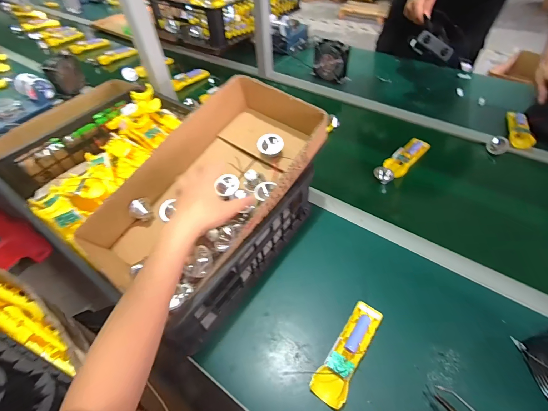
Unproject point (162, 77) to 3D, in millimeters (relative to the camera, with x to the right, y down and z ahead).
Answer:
(-284, -326, 721)

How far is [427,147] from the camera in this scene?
2.468 feet

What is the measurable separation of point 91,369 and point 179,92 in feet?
3.136

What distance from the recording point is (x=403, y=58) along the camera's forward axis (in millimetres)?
1114

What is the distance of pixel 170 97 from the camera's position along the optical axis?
756mm

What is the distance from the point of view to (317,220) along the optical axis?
63.0cm

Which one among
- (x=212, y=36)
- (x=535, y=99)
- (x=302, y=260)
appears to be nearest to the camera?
(x=302, y=260)

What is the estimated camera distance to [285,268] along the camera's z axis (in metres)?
0.559

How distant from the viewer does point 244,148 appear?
23.08 inches

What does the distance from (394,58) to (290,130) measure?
0.872 m

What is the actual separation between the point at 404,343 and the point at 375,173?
38.9 centimetres

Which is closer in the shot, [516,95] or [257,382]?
[257,382]

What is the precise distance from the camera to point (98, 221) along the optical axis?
470 millimetres

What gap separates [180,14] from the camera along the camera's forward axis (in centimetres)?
108.9

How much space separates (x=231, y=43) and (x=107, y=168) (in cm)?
73.1

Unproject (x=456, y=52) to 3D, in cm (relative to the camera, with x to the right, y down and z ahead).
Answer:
(68.7, -57.4, 106.8)

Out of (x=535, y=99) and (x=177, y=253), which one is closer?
(x=177, y=253)

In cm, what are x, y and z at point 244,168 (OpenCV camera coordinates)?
(-6.0, -7.4, 56.7)

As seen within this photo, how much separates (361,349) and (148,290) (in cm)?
32.9

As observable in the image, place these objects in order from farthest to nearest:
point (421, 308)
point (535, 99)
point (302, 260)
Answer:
point (535, 99) > point (302, 260) > point (421, 308)

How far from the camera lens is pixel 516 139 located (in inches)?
29.73

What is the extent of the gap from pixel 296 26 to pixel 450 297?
1187 mm
